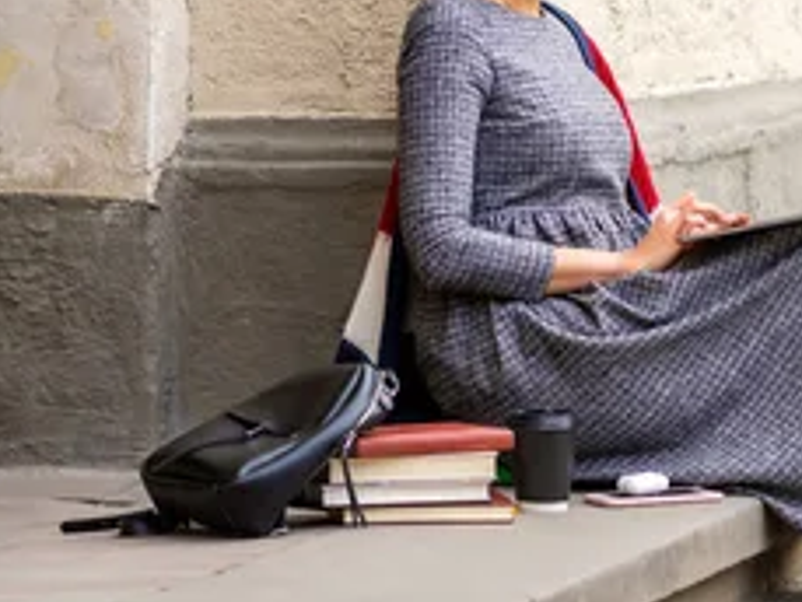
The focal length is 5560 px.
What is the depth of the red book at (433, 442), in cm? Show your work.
Edges: (354, 443), (513, 435)
Physical size ≈ 22.0 cm
Size in the image = √((513 − 354)² + (443 − 435)²) = 159 px
Distance from the camera = focal length × physical size / size in the image = 5560 × 22.0 / 159 = 769.3 cm
